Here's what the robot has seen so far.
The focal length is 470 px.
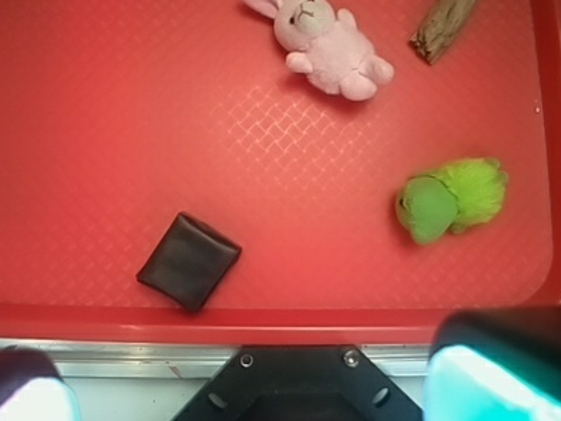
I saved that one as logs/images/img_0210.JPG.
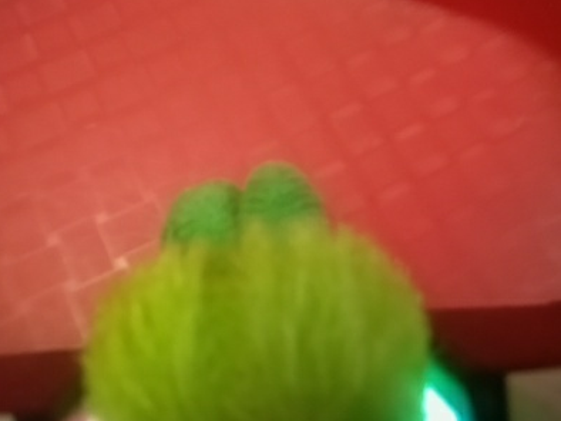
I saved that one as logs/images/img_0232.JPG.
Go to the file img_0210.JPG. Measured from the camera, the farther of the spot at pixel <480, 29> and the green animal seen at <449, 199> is the spot at pixel <480, 29>.
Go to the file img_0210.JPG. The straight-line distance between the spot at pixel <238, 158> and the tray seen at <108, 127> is 3.3 in.
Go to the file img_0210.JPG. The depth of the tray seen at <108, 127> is 11.5 in.
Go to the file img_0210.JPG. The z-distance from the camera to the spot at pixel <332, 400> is 10.3 in.
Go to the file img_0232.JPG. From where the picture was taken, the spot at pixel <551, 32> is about 3.7 in away.
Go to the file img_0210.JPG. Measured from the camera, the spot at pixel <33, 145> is 11.3 in away.
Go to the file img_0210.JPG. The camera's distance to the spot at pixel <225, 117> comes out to 11.7 in.
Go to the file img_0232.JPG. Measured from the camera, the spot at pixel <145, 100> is 3.5 in away.
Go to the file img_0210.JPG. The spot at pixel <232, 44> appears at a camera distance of 11.9 in.
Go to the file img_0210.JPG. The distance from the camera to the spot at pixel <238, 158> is 11.7 in.
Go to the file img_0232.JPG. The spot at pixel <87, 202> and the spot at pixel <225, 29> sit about 1.7 in from each other.
